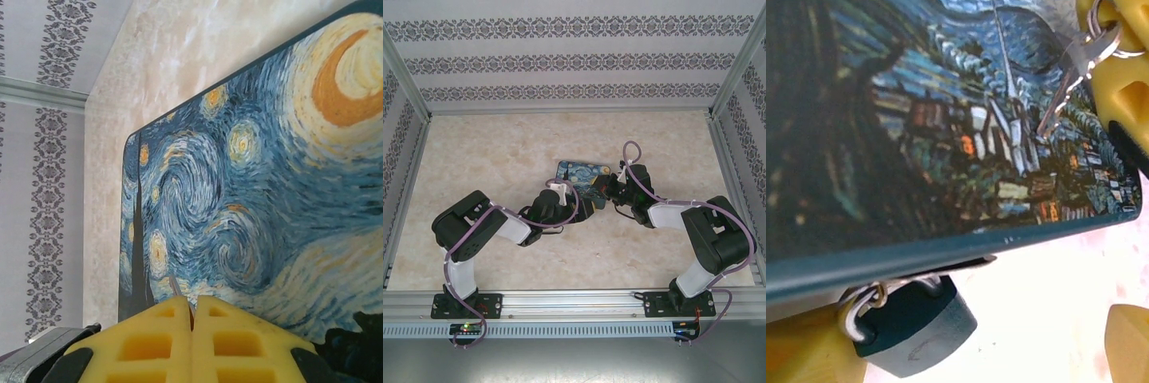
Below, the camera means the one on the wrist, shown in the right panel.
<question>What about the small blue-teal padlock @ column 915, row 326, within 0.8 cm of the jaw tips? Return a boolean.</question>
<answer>False</answer>
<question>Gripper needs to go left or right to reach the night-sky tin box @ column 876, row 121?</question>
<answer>Left</answer>
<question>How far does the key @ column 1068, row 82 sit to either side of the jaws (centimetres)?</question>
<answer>Right: 1.7 cm</answer>
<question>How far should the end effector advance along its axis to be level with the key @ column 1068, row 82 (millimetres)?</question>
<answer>14 mm</answer>
